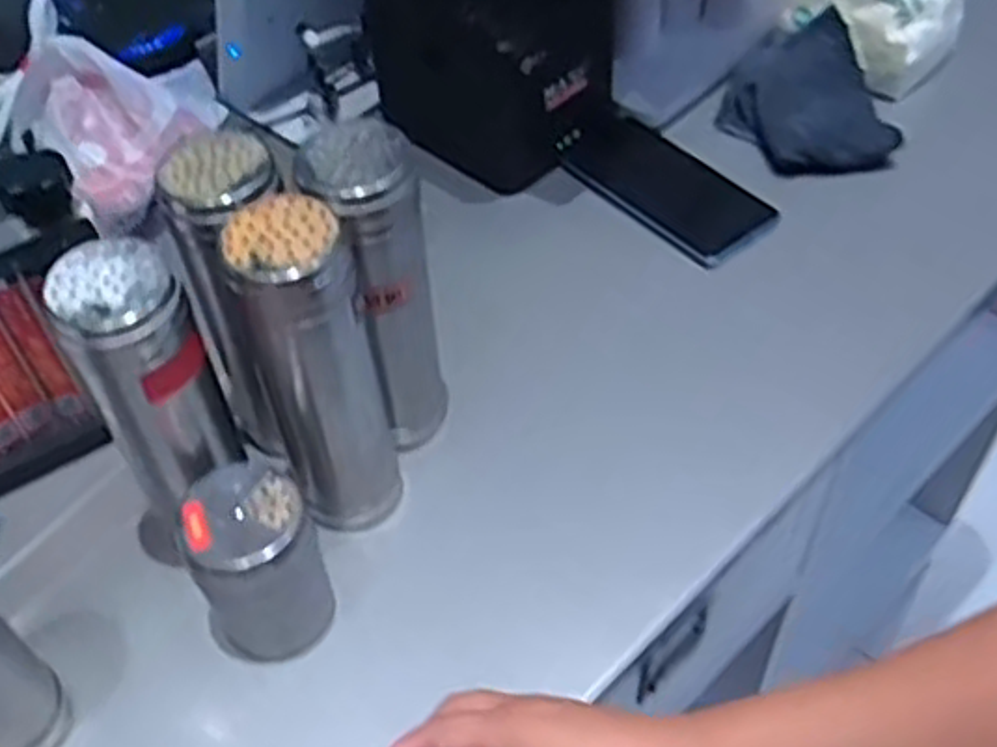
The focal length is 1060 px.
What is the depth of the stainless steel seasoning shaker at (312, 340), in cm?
58.7
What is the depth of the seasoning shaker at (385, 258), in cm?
61.4
